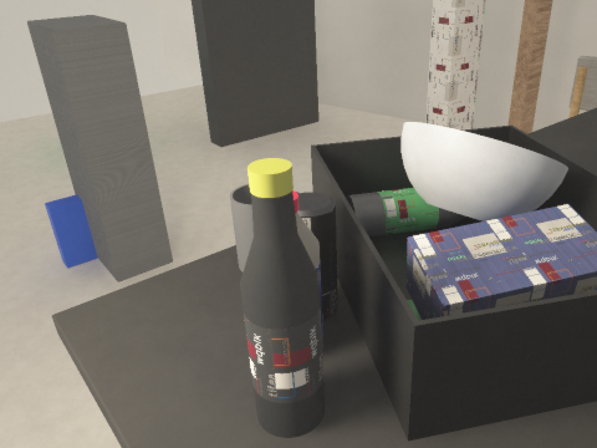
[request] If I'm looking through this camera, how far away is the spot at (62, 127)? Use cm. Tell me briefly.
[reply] The spot at (62, 127) has a depth from the camera of 209.6 cm.
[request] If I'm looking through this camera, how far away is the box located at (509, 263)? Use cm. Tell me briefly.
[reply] The box located at (509, 263) has a depth from the camera of 46.1 cm.
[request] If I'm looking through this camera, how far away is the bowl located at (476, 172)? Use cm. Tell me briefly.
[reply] The bowl located at (476, 172) has a depth from the camera of 55.2 cm.
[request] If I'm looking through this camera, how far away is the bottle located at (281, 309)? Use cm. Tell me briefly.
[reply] The bottle located at (281, 309) has a depth from the camera of 38.4 cm.
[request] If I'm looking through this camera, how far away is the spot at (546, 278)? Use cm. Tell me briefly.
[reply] The spot at (546, 278) has a depth from the camera of 44.2 cm.
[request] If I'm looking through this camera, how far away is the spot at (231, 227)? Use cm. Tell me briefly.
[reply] The spot at (231, 227) has a depth from the camera of 257.5 cm.
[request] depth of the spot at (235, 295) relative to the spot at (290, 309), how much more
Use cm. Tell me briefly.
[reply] Relative to the spot at (290, 309), the spot at (235, 295) is further back by 24.9 cm.
